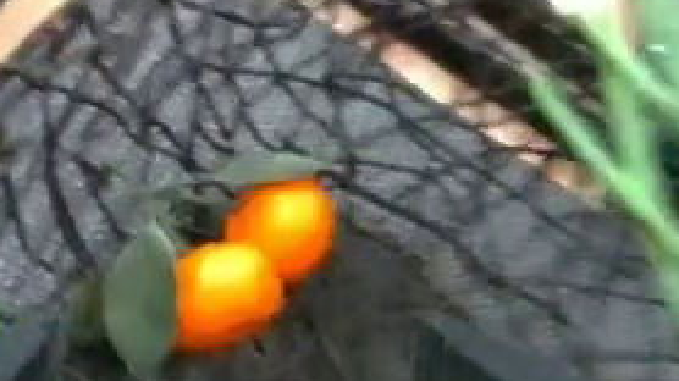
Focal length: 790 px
[request] Looking at this photo, is the spot at pixel (x=357, y=228) or the spot at pixel (x=555, y=245) farther from where the picture was taken?
[reply] the spot at pixel (x=555, y=245)
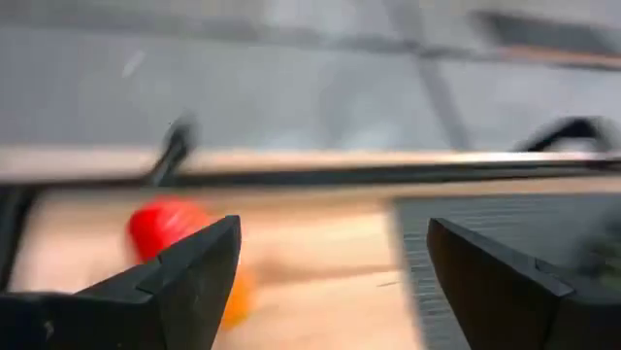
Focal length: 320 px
[request] Looking at this photo, is the spot at pixel (x=145, y=42) or the spot at pixel (x=289, y=187) farther from where the picture was taken?
[reply] the spot at pixel (x=145, y=42)
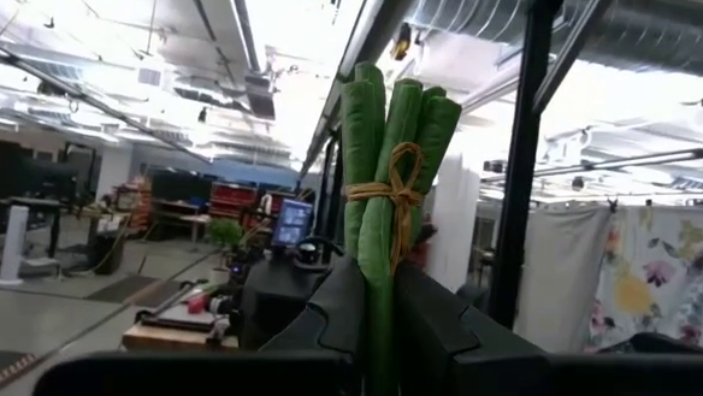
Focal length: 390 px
[request] Looking at this photo, is the spot at pixel (x=123, y=131) or the spot at pixel (x=147, y=17) farther from where the picture was taken?
[reply] the spot at pixel (x=123, y=131)
